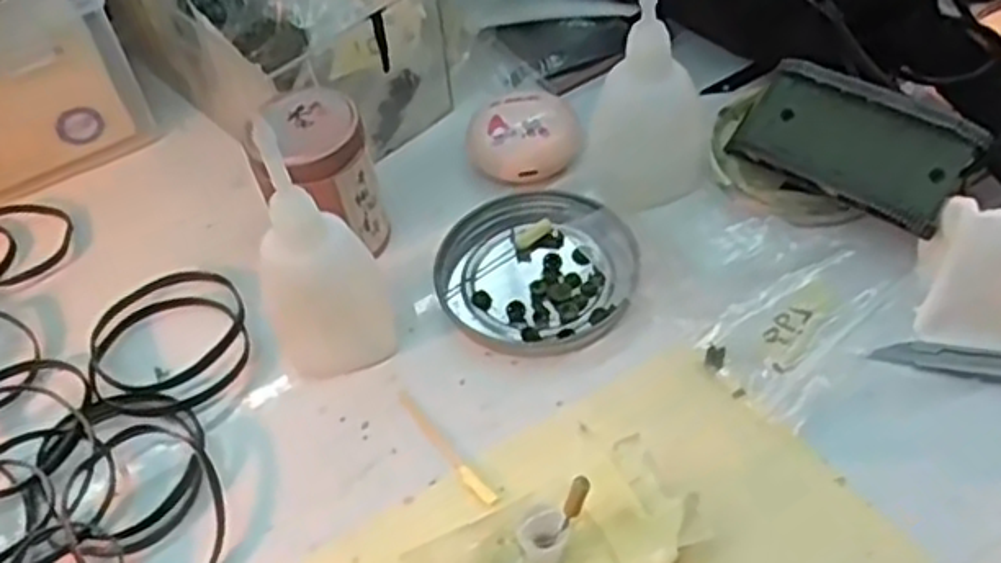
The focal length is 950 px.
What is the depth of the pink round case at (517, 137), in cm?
41.6
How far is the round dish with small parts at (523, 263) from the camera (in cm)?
37.9
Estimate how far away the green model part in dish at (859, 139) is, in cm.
37.3
